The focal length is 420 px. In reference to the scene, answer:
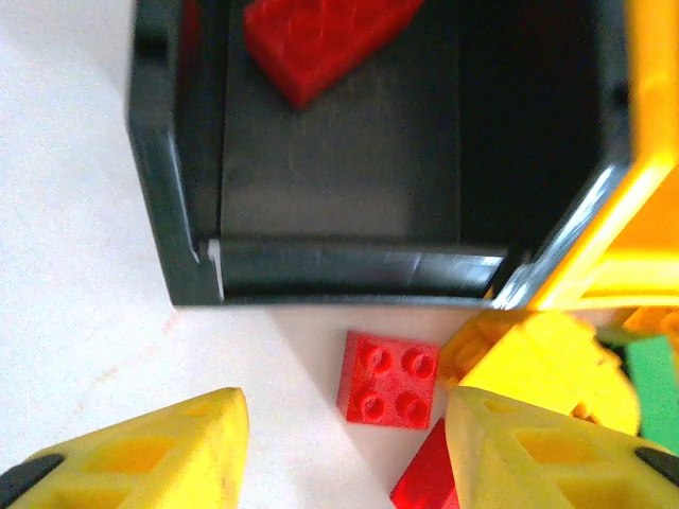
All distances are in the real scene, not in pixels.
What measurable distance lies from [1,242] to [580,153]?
0.189 meters

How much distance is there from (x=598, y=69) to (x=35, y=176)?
0.603 feet

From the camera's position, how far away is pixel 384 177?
171 millimetres

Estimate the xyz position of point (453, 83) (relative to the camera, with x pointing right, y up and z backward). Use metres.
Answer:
(0.049, 0.074, -0.179)

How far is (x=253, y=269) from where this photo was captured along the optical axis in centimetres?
12.4

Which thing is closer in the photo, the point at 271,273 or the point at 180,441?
the point at 180,441

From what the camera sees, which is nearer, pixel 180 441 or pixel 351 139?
pixel 180 441

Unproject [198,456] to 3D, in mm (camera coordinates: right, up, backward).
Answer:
(-23, -32, -66)

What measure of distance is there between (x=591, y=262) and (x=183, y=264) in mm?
125

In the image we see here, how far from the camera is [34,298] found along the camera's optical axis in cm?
14.7

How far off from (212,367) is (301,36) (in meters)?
0.125

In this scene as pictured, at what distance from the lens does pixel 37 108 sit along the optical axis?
152mm

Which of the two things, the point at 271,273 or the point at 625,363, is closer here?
the point at 271,273

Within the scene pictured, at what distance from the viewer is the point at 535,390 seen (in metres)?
0.148

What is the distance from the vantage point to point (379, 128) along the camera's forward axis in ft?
0.565

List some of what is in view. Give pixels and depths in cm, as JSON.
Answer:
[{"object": "black bin", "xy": [191, 265], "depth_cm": 11.5}]

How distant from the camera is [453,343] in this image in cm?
17.2

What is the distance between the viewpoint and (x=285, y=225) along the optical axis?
0.163 m
